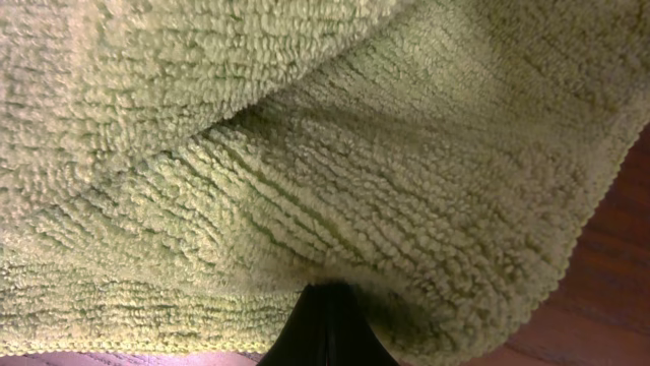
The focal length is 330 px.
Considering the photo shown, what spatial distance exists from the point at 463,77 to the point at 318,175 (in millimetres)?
45

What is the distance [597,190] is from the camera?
8.6cm

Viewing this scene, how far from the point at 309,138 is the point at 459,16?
47 millimetres

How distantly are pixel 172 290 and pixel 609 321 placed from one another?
0.128 metres

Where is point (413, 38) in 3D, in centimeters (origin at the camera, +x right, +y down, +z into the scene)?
(2.3, -3.5, 8.0)

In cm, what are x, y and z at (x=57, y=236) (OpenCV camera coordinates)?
(-6.6, 1.4, 8.2)

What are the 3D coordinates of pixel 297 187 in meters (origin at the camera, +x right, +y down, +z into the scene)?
(-0.006, 0.001, 0.081)

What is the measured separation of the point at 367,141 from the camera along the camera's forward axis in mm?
84

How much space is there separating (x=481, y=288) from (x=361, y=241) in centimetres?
3.3

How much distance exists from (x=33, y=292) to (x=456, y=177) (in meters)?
0.122

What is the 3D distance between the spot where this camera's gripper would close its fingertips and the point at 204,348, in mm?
37

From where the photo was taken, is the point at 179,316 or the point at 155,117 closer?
the point at 155,117

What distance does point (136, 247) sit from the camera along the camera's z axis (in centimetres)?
8.5

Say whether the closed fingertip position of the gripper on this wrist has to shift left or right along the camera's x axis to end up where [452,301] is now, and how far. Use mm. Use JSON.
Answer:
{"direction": "right", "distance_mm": 33}

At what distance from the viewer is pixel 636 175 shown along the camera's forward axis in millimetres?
92

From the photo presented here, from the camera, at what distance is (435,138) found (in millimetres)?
86

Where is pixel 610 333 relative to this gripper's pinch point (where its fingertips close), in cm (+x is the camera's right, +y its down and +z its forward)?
(8.6, 1.0, 0.2)

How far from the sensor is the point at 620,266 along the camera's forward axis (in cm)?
9.5

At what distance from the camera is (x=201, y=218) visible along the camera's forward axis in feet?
0.275

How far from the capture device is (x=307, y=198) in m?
0.081

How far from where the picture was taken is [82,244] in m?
0.083
